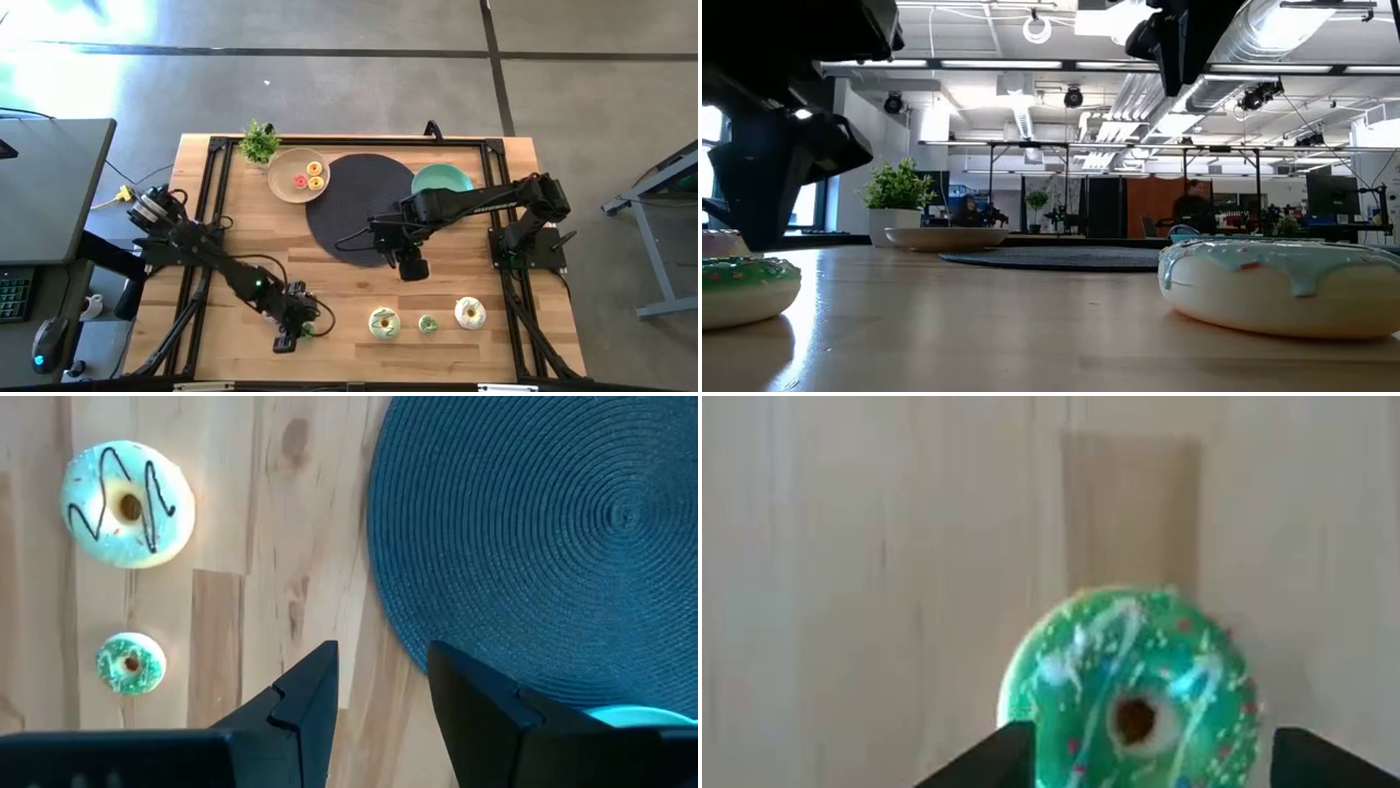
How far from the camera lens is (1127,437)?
0.481 ft

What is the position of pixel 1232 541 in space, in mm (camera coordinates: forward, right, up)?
(149, 40, 11)

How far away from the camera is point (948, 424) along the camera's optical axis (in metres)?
0.138

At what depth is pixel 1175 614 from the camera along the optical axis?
0.122m

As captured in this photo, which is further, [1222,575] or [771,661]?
[1222,575]

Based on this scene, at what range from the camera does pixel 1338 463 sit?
0.521ft

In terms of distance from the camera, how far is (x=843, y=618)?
0.419ft

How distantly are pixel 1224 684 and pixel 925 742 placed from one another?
5.6 cm

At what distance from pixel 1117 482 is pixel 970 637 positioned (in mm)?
44

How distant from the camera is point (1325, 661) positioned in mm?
151

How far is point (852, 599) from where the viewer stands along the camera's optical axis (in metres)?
0.129

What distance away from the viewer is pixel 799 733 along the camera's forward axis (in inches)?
4.85

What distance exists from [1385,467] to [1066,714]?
0.104 meters

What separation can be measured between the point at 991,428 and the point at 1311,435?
0.243 ft

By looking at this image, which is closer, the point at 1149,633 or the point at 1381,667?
the point at 1149,633

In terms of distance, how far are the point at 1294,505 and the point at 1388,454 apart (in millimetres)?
31

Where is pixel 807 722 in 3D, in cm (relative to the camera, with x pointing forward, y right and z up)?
(12.4, -4.3, -2.3)

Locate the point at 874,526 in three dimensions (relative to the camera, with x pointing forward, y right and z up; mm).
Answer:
(132, -32, 12)

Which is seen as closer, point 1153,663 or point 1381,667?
point 1153,663

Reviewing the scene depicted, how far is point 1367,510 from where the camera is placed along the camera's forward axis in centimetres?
15.9

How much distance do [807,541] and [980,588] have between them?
0.032 m
